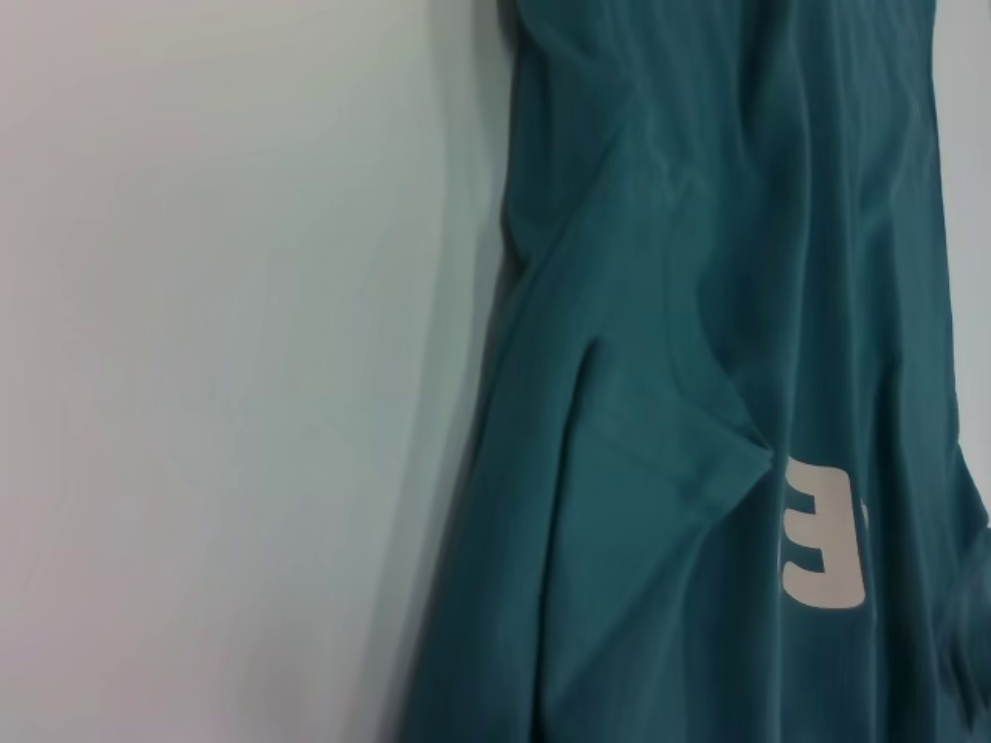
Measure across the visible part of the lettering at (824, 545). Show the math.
Real size ≈ 5.4 cm
Edges: (823, 607), (826, 466)
Size in the image = √((826 − 823)² + (607 − 466)²) = 141 px
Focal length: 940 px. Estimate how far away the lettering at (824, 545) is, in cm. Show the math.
Depth = focal length × real size / size in the image = 940 × 5.4 / 141 = 36.0 cm
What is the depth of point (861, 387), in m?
0.409
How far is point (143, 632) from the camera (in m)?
0.142
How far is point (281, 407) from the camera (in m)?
0.169
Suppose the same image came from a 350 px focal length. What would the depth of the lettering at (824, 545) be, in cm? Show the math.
Depth = focal length × real size / size in the image = 350 × 5.4 / 141 = 13.4 cm
